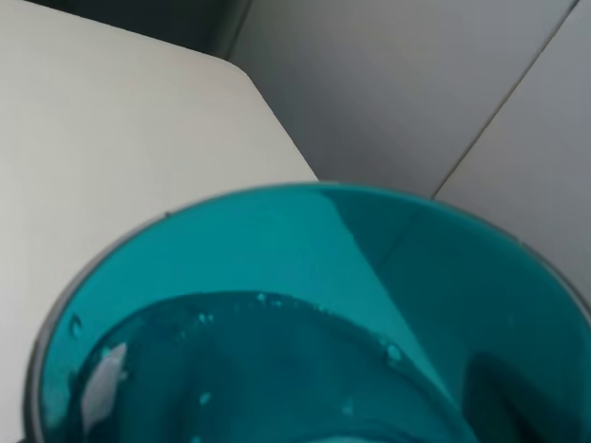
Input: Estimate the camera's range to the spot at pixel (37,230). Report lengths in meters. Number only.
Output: 0.318
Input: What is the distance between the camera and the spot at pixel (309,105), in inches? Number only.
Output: 25.5
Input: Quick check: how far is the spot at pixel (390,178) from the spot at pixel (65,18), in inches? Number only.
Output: 13.1
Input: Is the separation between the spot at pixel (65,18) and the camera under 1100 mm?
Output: Yes.
